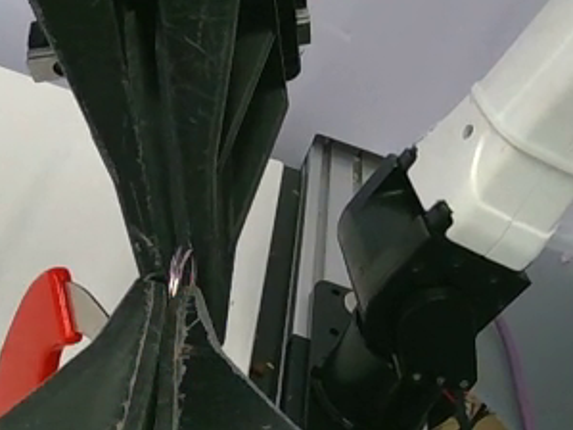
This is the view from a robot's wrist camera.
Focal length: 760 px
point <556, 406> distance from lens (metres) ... 0.52
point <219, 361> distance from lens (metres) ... 0.10
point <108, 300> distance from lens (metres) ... 0.45
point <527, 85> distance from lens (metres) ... 0.32
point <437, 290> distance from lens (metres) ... 0.35
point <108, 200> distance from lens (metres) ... 0.52
